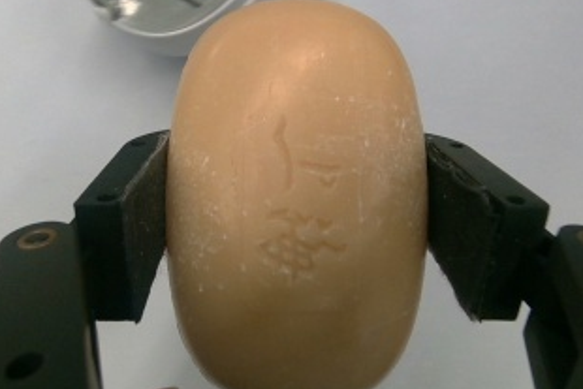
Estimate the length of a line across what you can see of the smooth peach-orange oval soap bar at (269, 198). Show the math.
Actual size ≈ 5.5 cm
Opposite edges: (168, 198), (425, 198)
Apparent size = 425 - 168 = 257 px
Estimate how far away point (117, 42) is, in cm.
22.3
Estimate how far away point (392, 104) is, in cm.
8.2
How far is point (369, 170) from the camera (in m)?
0.08
